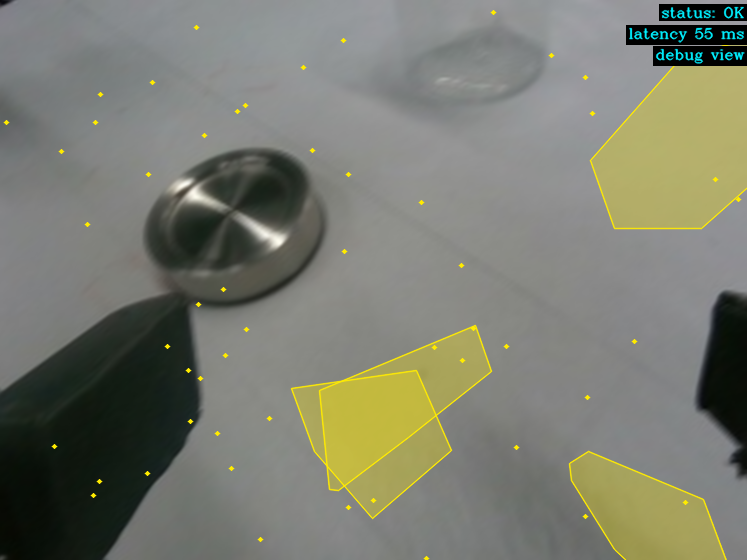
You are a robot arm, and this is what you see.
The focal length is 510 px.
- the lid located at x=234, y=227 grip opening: 6.8 cm
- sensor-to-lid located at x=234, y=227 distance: 20.5 cm
